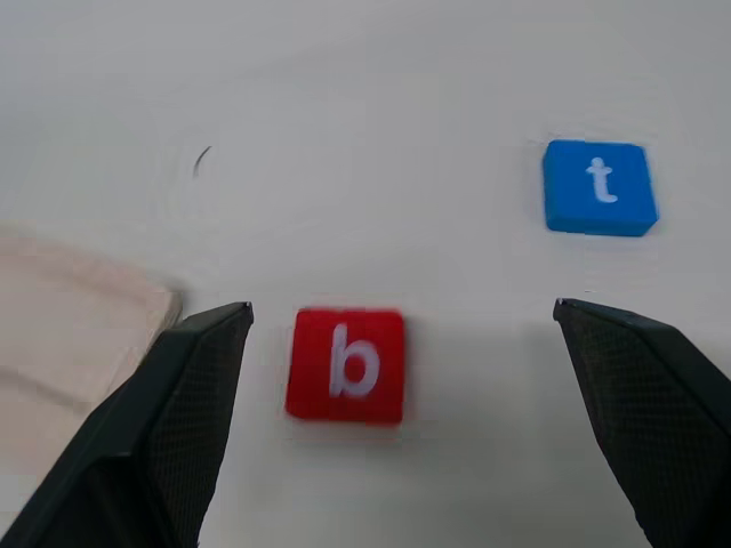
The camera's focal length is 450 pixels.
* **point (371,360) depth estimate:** 0.124 meters
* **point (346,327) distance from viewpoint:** 0.128 meters
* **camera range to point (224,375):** 0.084 meters
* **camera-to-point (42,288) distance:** 0.149 meters
